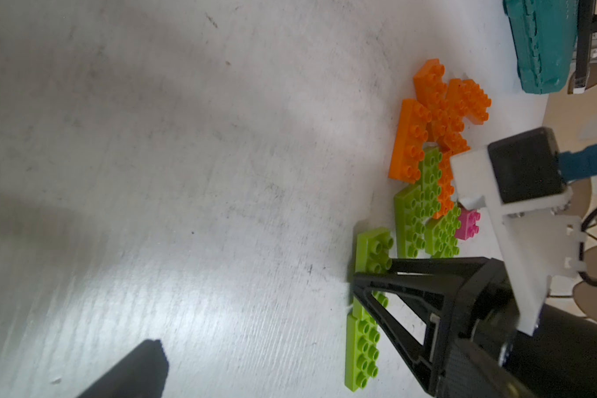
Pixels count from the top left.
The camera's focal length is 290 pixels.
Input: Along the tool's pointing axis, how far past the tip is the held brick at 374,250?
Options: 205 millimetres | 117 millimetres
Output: 117 millimetres
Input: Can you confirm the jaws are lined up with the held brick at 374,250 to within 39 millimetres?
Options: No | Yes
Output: No
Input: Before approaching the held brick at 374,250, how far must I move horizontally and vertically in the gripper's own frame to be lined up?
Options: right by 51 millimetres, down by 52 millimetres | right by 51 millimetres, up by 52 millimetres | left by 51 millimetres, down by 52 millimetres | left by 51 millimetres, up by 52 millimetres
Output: right by 51 millimetres, down by 52 millimetres
